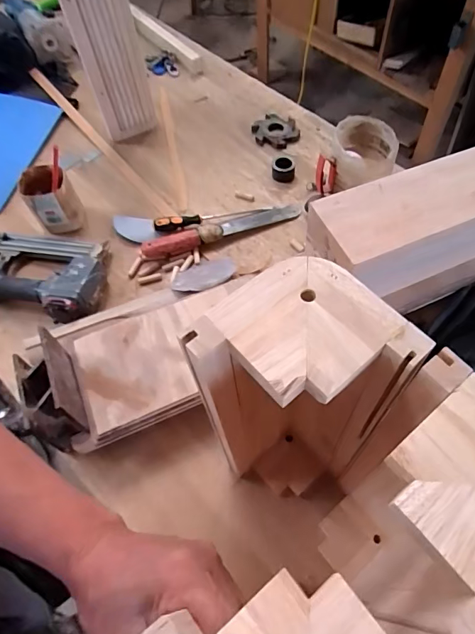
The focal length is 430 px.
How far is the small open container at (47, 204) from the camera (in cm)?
74.9
